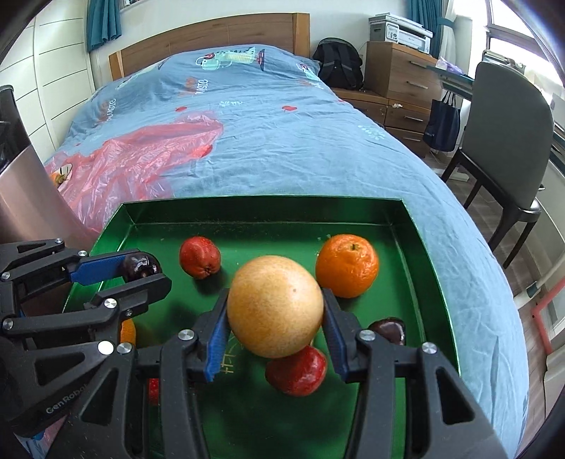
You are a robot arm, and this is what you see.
The distance from the yellow grapefruit near column 274, row 305 to pixel column 368, row 86 is 1.767 m.
The actual distance between pixel column 176, row 80 and pixel column 180, row 290 is close to 1.070 m.
The distance between the lens and the yellow grapefruit near column 274, row 305 is 0.088 m.
A string stretched from pixel column 365, row 89 to pixel column 456, row 304 would measure 1.640 m.
Pixel column 180, row 290 is at a depth of 0.164 m.
Of pixel column 383, row 345 and pixel column 363, row 103, the one in front from the camera's view is pixel column 383, row 345.
The estimated distance from pixel column 383, row 345 to pixel column 363, row 103 is 1.484 m.
In this image, the depth of pixel column 456, row 304 is roughly 0.126 m.
